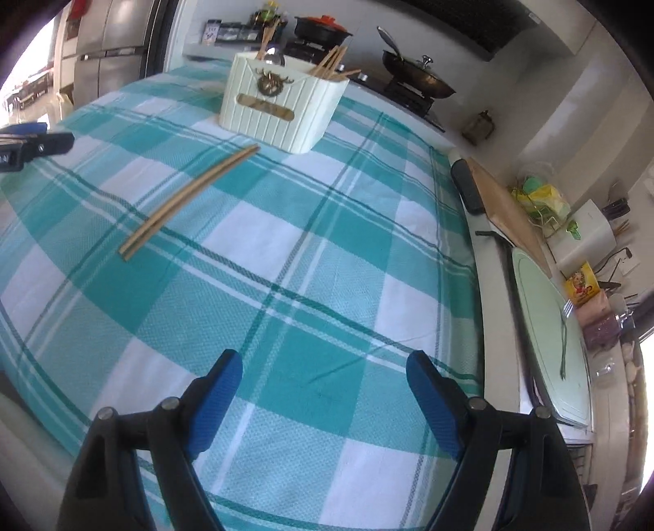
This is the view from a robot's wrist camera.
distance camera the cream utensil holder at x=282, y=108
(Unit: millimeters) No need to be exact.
278 millimetres
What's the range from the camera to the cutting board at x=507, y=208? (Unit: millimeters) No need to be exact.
410 millimetres
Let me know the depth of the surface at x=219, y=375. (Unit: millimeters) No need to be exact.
88 millimetres
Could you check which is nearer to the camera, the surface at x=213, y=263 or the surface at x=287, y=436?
The surface at x=287, y=436
